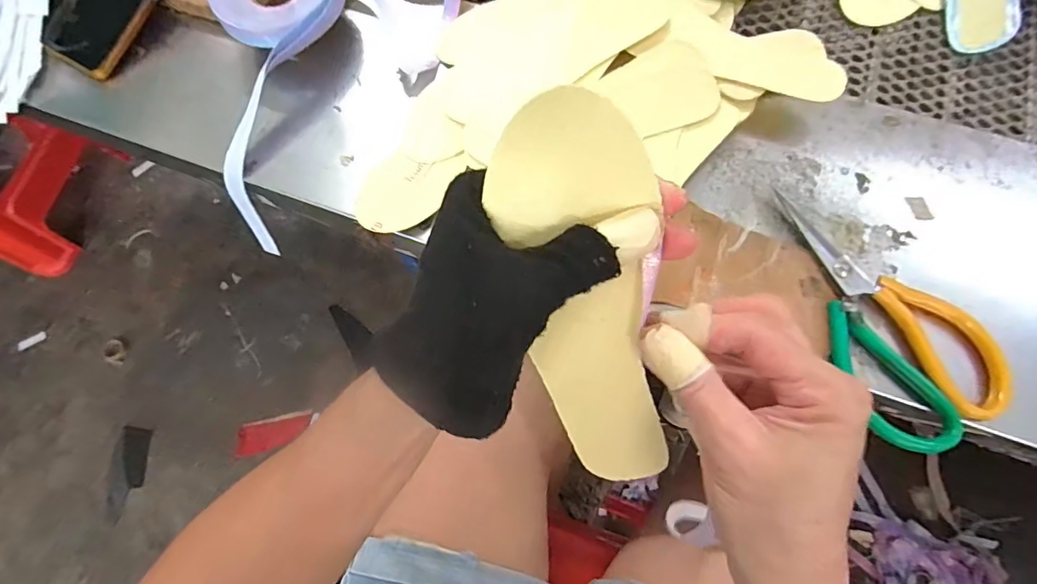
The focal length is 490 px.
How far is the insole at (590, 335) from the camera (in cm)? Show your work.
Endpoints: (541, 94), (654, 473)
Real span ≈ 16.9 cm
Apparent span = sqrt((654 - 541)^2 + (473 - 94)^2) = 395 px
Depth = focal length * real span / apparent span = 490 * 16.9 / 395 = 21.0 cm
